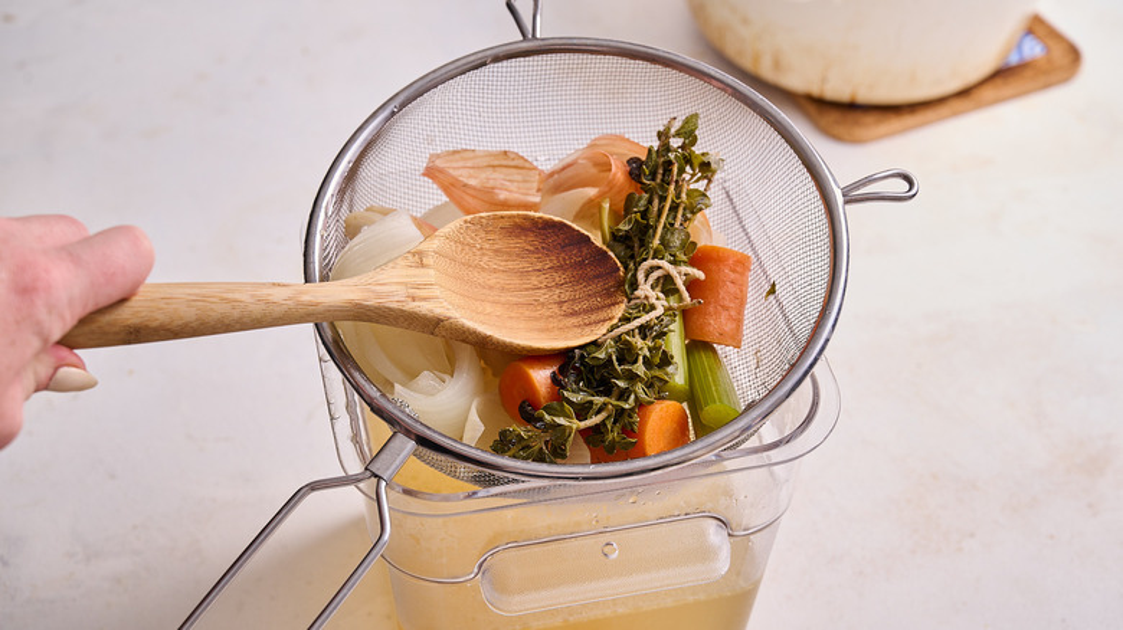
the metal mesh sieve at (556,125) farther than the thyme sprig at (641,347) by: 141 mm
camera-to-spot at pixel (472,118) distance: 625 mm
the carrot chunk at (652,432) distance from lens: 505 mm
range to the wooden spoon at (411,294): 484 mm
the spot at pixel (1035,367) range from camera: 692 mm
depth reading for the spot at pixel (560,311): 522 mm
